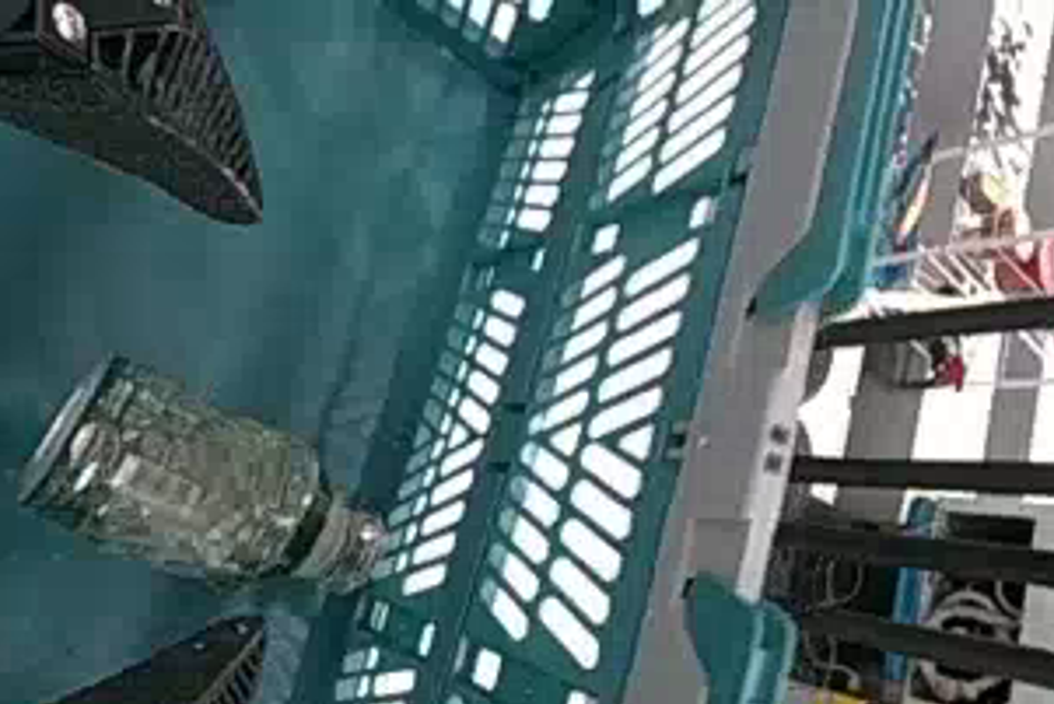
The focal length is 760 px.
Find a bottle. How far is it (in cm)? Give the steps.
Position in the image: (190, 471)
Edge pixels: (185, 566), (253, 420)
Apparent size = √((253 − 185)² + (566 − 420)²) = 161 px
True size ≈ 5.9 cm
Depth = focal length × true size / apparent size = 760 × 5.9 / 161 = 27.9 cm
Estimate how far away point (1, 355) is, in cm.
28.7
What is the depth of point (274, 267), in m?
0.351
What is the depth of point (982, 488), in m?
1.380
